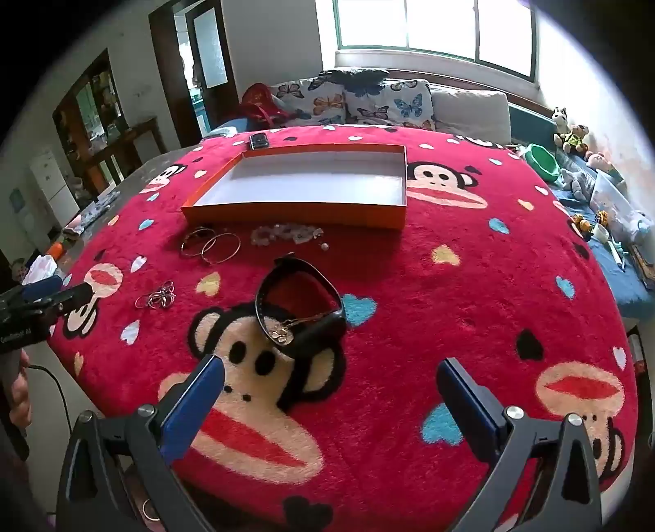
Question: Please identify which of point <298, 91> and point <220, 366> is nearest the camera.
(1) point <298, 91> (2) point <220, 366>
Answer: (2)

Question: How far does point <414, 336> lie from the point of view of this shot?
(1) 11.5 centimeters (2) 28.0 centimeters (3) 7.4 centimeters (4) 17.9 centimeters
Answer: (4)

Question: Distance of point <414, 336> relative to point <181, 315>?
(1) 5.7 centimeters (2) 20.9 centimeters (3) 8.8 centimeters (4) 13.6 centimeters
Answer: (2)

